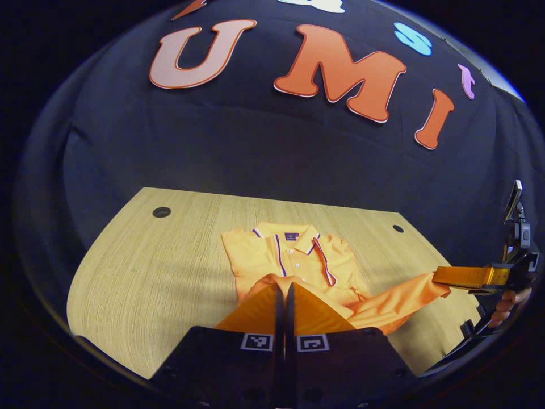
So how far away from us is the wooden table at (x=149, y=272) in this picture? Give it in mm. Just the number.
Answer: 266
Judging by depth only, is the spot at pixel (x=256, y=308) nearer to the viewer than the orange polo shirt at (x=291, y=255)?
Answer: yes
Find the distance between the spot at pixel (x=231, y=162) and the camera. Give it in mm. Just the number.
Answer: 515
